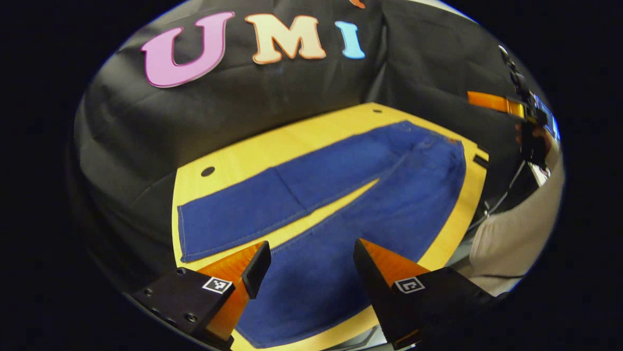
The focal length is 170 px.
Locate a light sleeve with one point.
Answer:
[507, 235]

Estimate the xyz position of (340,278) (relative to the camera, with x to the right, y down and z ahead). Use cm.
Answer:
(4.3, 17.6, 20.9)

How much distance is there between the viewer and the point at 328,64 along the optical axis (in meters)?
0.605

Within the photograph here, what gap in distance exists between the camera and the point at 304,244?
10.51 inches

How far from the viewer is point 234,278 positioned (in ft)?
0.240

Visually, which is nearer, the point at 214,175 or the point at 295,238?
the point at 295,238

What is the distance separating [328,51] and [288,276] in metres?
0.876

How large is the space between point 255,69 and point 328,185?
53.4 cm

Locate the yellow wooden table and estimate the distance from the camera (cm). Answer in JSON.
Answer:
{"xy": [249, 151], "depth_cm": 56.0}

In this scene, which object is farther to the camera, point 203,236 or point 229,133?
point 229,133

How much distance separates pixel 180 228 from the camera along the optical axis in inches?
11.73

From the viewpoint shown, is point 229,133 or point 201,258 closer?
point 201,258

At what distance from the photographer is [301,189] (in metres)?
0.390

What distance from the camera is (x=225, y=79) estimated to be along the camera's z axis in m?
0.442

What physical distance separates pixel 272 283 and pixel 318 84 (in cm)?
81.2

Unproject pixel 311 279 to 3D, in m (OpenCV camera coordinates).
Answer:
(-0.001, 0.178, 0.211)

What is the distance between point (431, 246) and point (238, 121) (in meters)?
0.745

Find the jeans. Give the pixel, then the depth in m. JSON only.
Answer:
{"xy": [362, 225], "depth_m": 0.290}

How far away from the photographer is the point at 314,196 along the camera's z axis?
0.370m

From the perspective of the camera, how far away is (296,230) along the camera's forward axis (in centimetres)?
30.0
